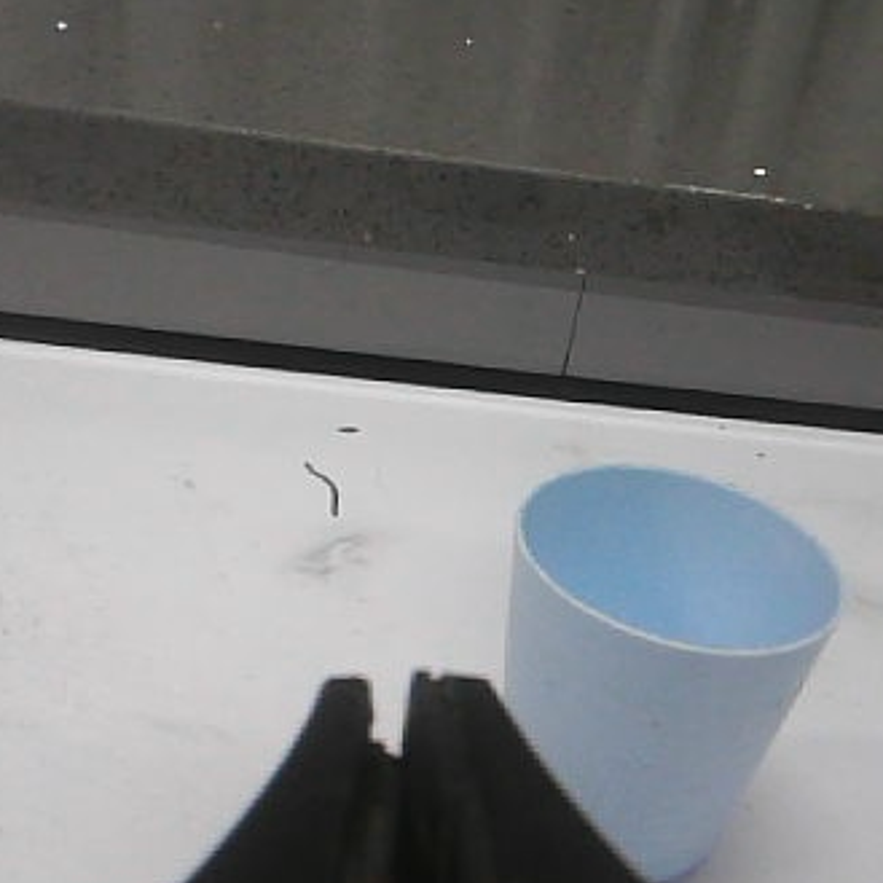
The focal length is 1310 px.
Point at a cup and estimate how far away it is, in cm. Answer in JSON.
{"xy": [674, 605], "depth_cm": 34.8}
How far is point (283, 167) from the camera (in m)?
0.497
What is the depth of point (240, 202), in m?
0.504
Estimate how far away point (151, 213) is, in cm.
50.6
